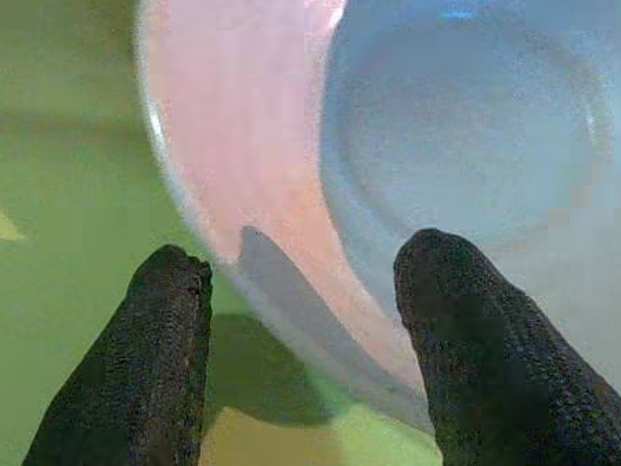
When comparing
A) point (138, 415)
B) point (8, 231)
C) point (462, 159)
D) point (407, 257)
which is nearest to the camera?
point (138, 415)

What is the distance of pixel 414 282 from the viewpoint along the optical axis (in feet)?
0.308

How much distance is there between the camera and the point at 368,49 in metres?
0.148

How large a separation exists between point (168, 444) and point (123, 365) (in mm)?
11

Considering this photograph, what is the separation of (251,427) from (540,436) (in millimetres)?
65

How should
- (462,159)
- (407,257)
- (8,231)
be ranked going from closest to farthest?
(407,257) < (8,231) < (462,159)

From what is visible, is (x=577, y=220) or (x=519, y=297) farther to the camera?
(x=577, y=220)

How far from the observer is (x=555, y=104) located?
0.515ft

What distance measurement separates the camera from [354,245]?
0.449 feet

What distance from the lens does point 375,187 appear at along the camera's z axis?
143 mm

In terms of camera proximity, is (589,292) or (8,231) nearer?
(8,231)

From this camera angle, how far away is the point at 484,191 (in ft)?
0.491

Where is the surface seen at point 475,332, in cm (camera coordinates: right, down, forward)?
(2.2, 1.4, 7.7)

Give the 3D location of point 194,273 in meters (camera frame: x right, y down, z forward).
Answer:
(-0.019, 0.007, 0.089)

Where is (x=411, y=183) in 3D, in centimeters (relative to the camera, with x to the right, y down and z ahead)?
(2.6, -1.2, 14.6)

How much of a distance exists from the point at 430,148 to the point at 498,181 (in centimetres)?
2.0

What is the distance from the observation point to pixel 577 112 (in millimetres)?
158

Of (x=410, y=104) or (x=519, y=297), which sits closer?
(x=519, y=297)

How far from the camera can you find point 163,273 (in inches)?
3.41

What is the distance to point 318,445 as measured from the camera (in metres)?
0.118

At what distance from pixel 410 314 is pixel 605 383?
0.099 ft

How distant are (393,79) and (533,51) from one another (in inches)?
1.61
